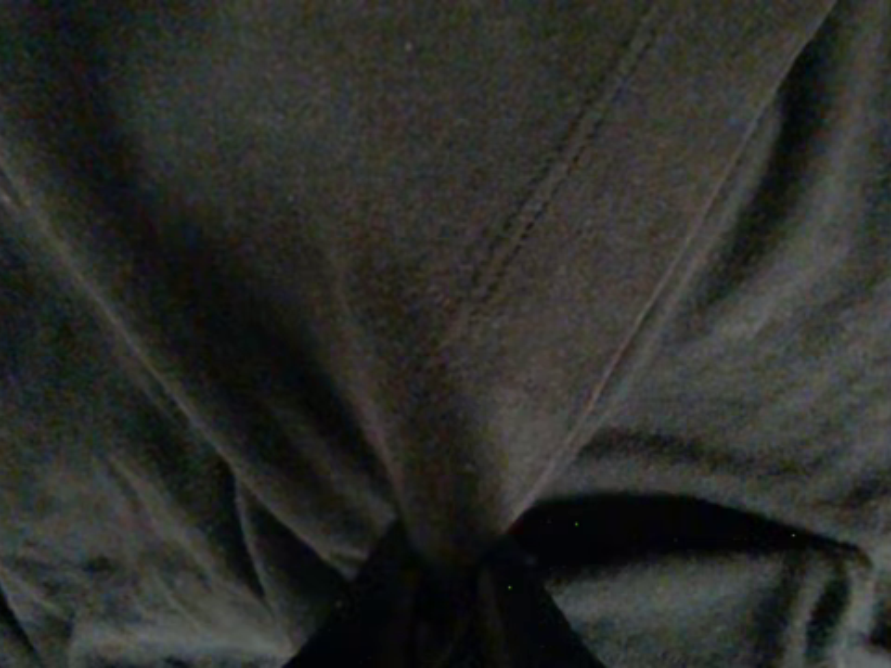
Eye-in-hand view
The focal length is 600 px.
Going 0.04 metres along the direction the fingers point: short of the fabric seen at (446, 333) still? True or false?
False

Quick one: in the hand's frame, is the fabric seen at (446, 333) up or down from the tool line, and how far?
Up 0.028 metres

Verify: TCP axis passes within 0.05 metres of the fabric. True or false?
True

